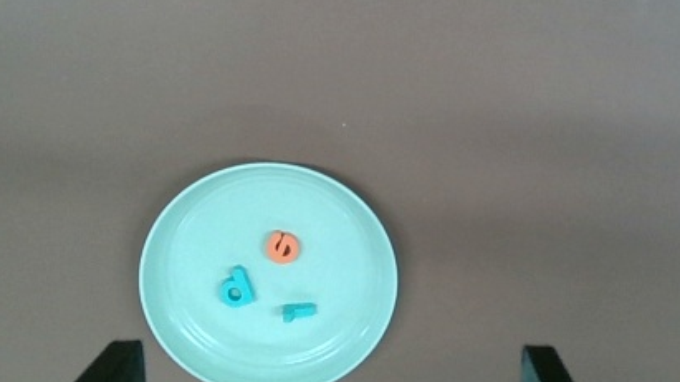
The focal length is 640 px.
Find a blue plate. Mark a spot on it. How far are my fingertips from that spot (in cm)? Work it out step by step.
Where the fingertips would meet: pixel (339, 359), depth: about 16.4 cm
Blue plate: pixel (257, 326), depth: about 52.4 cm
Ahead = object depth - fingertip depth = 52.4 - 16.4 = 36.0 cm
Right of the fingertips: about -9.1 cm
Down from the fingertips: about 10.4 cm
Total distance = sqrt(ahead^2 + right^2 + down^2) = sqrt(36.0^2 + (-9.1)^2 + 10.4^2) = 38.6 cm
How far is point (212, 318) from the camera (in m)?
0.519
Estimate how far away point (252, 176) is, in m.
0.491
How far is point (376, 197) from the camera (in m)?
0.508
